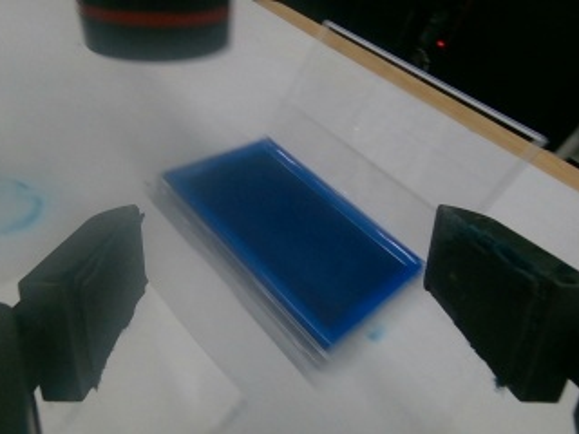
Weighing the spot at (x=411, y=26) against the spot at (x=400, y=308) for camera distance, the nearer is the spot at (x=400, y=308).
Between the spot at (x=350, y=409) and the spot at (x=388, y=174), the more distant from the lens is the spot at (x=388, y=174).
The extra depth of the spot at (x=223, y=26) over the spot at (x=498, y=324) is 0.044 metres.
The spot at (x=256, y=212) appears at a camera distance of 0.219 metres.
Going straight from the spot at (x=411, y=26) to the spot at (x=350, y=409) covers 1.729 metres.
